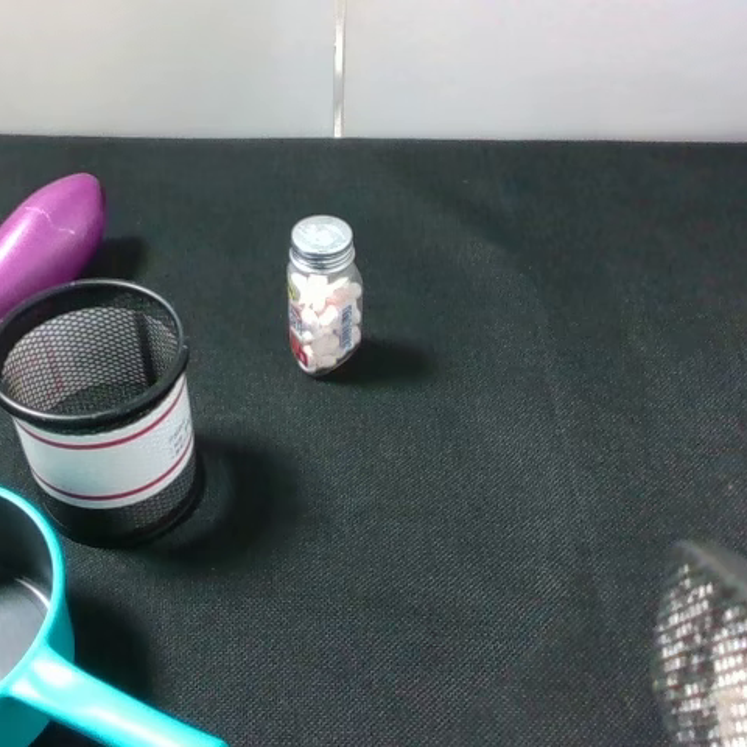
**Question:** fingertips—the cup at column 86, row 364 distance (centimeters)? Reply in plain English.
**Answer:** The cup at column 86, row 364 sits 33.1 centimetres from the gripper's fingertips.

